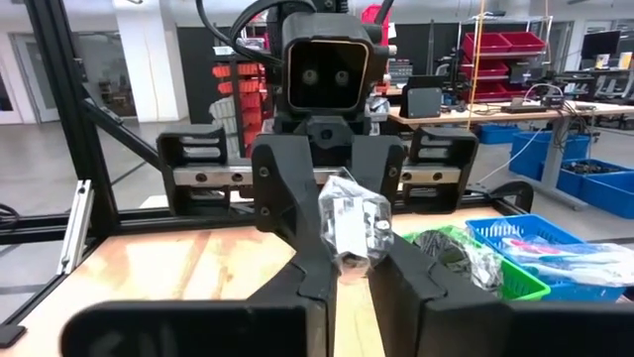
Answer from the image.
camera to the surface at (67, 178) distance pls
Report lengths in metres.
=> 3.12
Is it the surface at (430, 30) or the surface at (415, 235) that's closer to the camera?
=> surface at (415, 235)
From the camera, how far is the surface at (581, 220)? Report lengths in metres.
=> 2.28
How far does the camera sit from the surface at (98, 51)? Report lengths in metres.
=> 4.31
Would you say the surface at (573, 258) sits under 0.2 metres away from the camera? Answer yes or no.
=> no
